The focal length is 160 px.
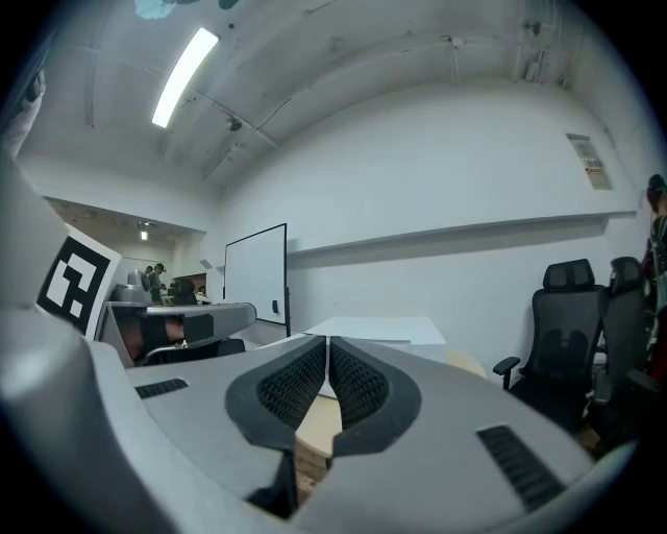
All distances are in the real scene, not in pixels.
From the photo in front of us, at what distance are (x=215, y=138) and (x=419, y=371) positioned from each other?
3.02m

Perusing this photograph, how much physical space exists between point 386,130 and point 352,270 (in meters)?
1.28

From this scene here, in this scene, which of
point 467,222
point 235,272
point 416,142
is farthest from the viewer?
point 235,272

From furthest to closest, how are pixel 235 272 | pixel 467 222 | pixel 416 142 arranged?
pixel 235 272 → pixel 416 142 → pixel 467 222

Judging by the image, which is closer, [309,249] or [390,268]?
[390,268]

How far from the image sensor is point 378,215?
1108 mm

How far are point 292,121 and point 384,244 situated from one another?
1.82 m

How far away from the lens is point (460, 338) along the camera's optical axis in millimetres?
835

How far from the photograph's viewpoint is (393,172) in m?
1.07

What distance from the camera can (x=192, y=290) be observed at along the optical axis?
1308mm

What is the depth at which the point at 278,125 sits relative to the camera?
1.53 meters

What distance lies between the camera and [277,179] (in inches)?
68.99

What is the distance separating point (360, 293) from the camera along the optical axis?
4.115ft

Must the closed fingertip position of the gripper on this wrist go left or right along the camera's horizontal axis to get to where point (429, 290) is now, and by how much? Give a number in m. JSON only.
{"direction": "right", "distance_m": 0.676}

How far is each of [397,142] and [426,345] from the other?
142.9cm

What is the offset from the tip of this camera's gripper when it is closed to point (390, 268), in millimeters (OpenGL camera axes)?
(436, 8, -1043)

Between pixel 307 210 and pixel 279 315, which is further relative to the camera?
pixel 307 210

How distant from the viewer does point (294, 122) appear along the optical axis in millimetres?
1511

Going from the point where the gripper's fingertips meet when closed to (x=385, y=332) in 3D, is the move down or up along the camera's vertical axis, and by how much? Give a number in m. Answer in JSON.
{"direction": "down", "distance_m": 0.170}

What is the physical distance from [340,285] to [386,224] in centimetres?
62.7

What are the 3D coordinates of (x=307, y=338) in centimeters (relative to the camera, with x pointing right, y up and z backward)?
(-1.7, -5.1, -9.9)

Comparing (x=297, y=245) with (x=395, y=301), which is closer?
(x=395, y=301)

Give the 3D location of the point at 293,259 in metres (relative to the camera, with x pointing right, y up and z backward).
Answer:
(-0.430, 0.037, -1.652)

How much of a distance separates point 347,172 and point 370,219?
0.51 meters

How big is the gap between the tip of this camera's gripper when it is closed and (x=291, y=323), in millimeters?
1650

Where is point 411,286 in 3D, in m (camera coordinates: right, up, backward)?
(0.558, -0.170, -1.059)

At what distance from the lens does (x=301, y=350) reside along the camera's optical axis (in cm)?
8.4
